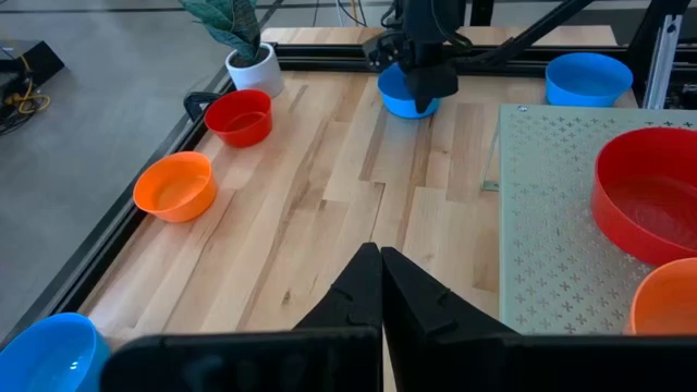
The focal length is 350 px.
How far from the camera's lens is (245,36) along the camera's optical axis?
1.999 ft

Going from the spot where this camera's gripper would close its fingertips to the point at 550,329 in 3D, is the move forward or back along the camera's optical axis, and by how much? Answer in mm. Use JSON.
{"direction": "forward", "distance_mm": 135}

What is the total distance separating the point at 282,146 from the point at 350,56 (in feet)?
0.922

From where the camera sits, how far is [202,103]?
688mm

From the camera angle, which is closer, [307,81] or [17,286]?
[307,81]

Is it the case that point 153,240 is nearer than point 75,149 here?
Yes

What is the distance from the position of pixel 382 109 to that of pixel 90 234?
1.776 m

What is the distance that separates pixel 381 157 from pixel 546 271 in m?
0.328

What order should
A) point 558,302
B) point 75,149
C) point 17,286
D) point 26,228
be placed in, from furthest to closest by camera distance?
point 75,149 → point 26,228 → point 17,286 → point 558,302

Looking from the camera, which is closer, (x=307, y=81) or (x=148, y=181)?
(x=148, y=181)

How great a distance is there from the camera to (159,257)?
499 mm

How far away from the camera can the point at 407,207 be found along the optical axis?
0.492 metres

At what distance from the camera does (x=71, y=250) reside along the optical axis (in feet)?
5.526

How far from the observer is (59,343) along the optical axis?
41.6cm

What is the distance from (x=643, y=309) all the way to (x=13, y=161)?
305.3cm

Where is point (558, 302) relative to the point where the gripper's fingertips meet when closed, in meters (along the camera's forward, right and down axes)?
(0.145, 0.141, 0.056)

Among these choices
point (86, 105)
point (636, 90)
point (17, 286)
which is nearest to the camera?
point (636, 90)

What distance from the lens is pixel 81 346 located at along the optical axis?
419 mm

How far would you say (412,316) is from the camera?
2.75 inches

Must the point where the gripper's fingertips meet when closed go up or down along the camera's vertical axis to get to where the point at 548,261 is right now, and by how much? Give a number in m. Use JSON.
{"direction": "down", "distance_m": 0.030}

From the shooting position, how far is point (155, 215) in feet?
1.650

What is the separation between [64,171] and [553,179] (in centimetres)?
258.1

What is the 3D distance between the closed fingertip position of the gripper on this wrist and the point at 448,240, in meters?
0.363

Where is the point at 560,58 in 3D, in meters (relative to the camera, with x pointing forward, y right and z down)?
(0.580, 0.346, -0.234)

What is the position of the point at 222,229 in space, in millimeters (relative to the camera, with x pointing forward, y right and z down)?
(515, -188, 44)

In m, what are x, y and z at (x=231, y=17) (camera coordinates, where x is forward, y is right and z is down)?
(0.576, -0.198, -0.298)

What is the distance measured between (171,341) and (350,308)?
37 mm
